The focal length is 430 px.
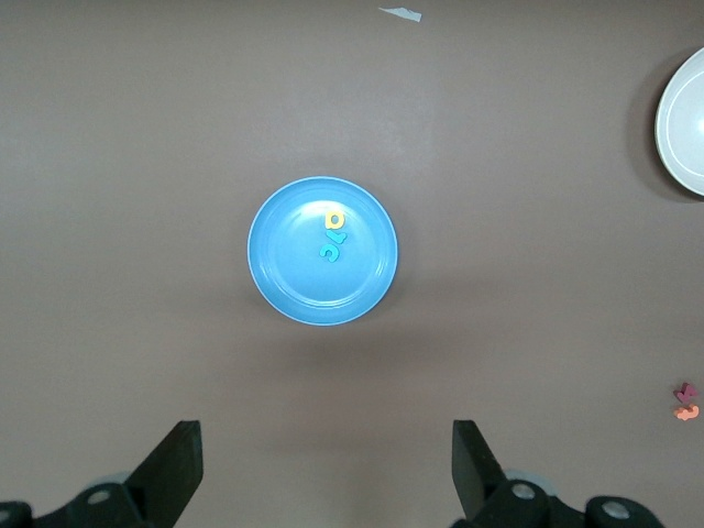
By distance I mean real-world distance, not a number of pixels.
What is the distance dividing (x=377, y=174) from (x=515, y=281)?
23.9cm

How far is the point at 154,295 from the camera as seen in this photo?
600mm

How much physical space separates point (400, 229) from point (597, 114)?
295 millimetres

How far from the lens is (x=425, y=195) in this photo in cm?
57.2

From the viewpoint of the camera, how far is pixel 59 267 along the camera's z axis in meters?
0.60

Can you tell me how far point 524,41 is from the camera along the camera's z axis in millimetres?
538

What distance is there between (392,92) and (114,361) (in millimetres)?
543

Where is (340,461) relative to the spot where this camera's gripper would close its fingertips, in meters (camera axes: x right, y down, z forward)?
(-0.012, 0.226, 0.472)

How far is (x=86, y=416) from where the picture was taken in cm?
63.3

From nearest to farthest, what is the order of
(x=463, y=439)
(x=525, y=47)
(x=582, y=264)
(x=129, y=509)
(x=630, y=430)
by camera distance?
(x=129, y=509) < (x=463, y=439) < (x=525, y=47) < (x=582, y=264) < (x=630, y=430)

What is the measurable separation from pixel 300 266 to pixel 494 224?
0.27 metres

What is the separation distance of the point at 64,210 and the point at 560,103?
0.68 meters

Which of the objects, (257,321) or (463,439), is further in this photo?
(257,321)

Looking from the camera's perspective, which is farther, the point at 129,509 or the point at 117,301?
the point at 117,301

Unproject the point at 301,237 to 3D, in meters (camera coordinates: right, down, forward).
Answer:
(-0.072, -0.043, 0.577)

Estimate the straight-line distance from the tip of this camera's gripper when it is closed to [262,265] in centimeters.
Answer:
43.1

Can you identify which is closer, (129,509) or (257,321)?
(129,509)

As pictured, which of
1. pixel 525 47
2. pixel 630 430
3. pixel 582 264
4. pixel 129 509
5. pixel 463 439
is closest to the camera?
pixel 129 509

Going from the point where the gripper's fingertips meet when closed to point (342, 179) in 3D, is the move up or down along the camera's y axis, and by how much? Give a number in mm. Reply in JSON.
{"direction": "up", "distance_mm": 175}

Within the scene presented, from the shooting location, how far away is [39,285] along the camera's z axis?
1.972 ft

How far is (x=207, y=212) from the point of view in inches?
22.85

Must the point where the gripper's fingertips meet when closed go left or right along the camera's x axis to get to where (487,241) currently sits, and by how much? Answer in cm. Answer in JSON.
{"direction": "right", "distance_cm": 19.0}

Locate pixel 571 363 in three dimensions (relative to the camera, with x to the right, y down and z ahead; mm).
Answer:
(308, 135, 605)

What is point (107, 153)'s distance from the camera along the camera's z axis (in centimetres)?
57.0

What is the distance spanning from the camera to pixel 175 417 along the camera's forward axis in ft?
2.07

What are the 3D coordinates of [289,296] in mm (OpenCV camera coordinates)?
(-90, 38, 584)

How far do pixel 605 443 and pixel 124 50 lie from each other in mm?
864
